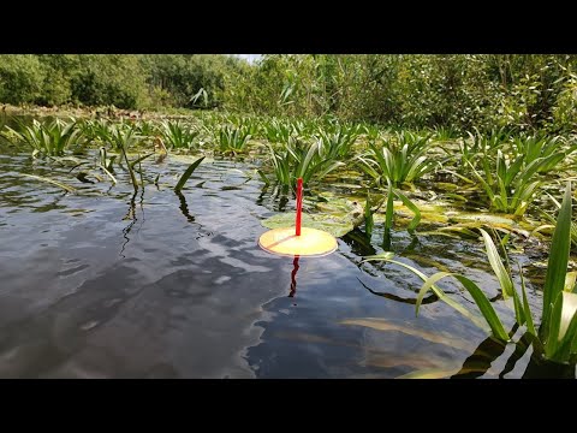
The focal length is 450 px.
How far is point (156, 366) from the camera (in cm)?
55.2
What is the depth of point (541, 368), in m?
0.55
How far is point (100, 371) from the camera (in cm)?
54.1
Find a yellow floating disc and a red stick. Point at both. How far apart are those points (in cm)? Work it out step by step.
Yellow floating disc: pixel (298, 242), depth ≈ 87.6 cm
Red stick: pixel (299, 203), depth ≈ 85.9 cm
Offset in the image plane ≈ 7.4 cm
Depth offset = 87.6 − 85.9 = 1.7 cm
Total distance = √(offset in the image plane² + depth offset²) = √(7.4² + 1.7²) = 7.6 cm
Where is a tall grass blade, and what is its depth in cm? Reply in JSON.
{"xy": [188, 175], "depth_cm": 118.5}
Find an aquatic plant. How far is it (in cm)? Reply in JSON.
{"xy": [510, 182], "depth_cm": 123.7}
